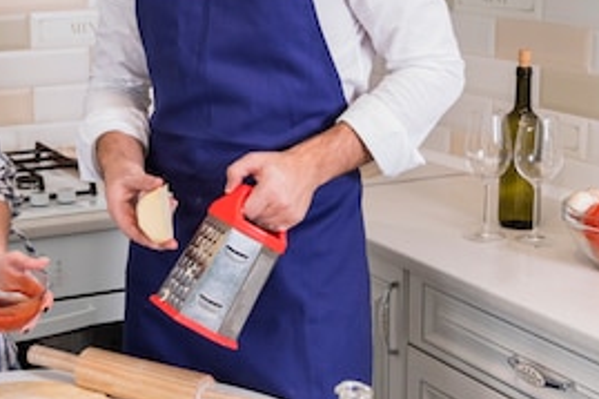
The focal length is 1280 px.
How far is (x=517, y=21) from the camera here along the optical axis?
2.79 m

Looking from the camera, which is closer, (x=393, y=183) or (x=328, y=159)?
(x=328, y=159)

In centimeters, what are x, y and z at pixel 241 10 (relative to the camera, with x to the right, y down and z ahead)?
(-8, -28, 186)

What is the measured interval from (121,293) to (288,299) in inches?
29.9

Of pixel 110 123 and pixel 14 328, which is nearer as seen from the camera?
pixel 14 328

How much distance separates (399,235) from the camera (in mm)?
2416

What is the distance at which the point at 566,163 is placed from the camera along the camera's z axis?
2.71 meters

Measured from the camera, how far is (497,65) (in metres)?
2.86

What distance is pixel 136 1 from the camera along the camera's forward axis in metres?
1.97

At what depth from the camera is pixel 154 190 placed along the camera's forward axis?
69.4 inches

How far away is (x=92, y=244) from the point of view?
2521 mm

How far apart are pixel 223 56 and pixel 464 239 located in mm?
715

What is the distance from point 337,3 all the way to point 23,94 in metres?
1.29

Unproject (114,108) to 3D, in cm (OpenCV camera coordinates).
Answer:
(-29, -14, 202)

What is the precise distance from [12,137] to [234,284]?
1592mm

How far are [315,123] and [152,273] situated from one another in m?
0.36

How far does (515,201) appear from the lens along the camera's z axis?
2.43 m

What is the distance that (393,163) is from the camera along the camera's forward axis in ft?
6.09

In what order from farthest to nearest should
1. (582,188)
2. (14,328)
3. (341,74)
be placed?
1. (582,188)
2. (341,74)
3. (14,328)

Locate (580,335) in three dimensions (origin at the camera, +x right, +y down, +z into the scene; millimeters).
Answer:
(401, 194, 1925)

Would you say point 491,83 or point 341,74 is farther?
point 491,83

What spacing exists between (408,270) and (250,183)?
67 cm

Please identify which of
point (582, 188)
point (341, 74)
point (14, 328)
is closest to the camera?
point (14, 328)
